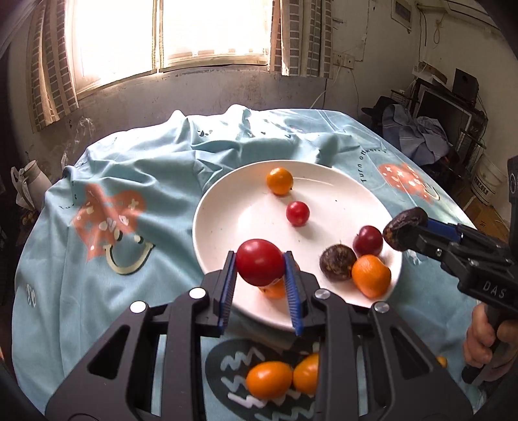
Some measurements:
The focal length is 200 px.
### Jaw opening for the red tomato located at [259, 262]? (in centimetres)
About 2.8 cm across.

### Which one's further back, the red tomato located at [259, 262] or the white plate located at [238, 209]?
My answer is the white plate.

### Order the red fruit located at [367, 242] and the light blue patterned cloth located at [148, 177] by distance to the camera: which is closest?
I'd say the red fruit.

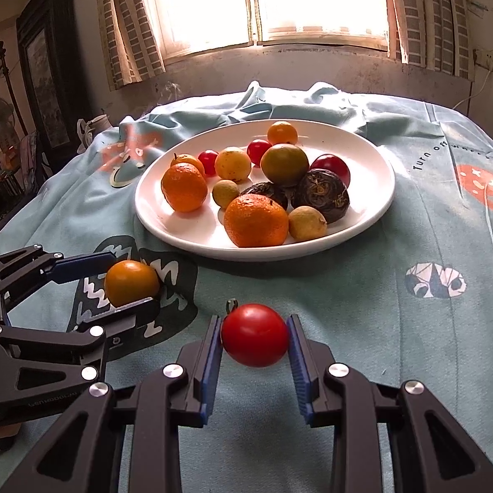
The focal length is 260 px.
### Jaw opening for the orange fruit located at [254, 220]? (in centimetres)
About 4.2 cm across.

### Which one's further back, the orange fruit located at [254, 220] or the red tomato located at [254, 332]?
My answer is the orange fruit.

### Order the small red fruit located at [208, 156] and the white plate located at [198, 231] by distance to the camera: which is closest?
I'd say the white plate.

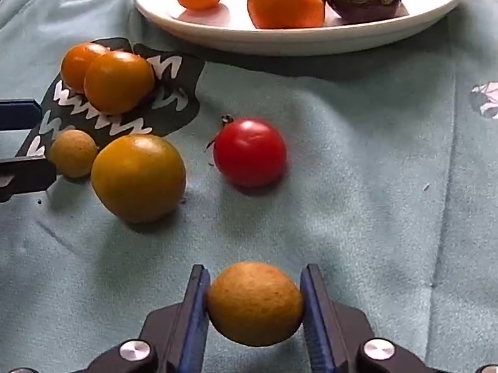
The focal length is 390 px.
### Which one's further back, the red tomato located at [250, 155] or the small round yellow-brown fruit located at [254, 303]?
My answer is the red tomato.

